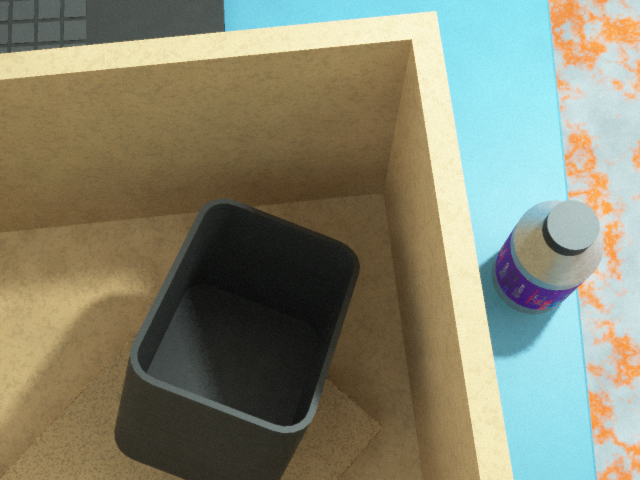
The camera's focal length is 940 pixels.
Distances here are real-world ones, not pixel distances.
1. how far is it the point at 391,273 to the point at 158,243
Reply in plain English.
distance from the point at 391,273 to the point at 158,243 is roughly 16.2 cm
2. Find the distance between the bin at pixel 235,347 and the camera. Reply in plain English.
Looking through the camera, the bin at pixel 235,347 is about 58.3 cm away.
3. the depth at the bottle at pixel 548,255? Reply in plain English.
The camera's distance to the bottle at pixel 548,255 comes out to 55.1 cm.
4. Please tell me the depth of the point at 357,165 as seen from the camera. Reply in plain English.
The point at 357,165 appears at a camera distance of 60.4 cm.
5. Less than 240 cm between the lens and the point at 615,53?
yes
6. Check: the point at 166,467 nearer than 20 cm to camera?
no
